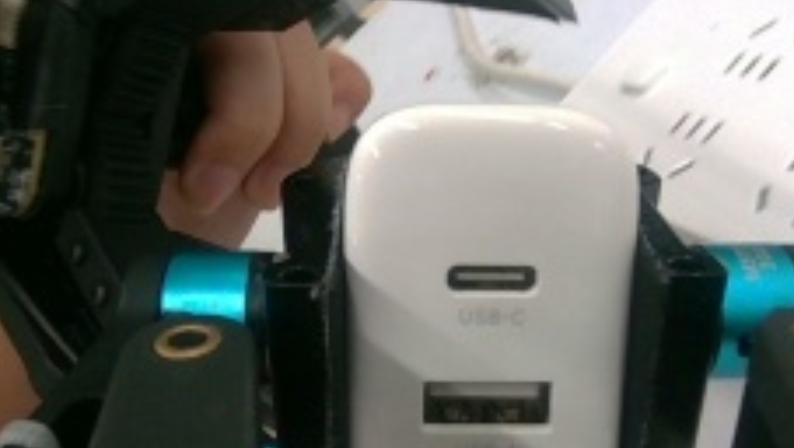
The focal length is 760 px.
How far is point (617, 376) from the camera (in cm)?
9.5
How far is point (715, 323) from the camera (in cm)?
8.7
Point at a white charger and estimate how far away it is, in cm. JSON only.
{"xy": [491, 190], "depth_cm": 9.1}
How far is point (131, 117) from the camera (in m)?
0.163
